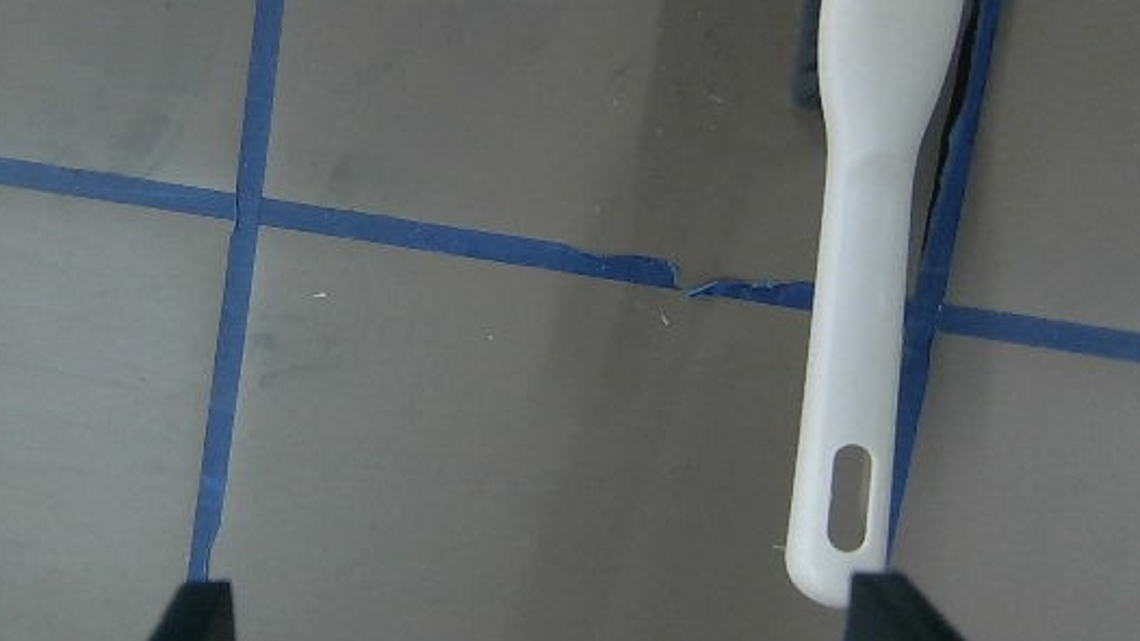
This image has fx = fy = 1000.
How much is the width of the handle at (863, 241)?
0.9 inches
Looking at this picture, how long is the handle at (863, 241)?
4.8 inches
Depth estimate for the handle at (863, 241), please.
10.9 inches
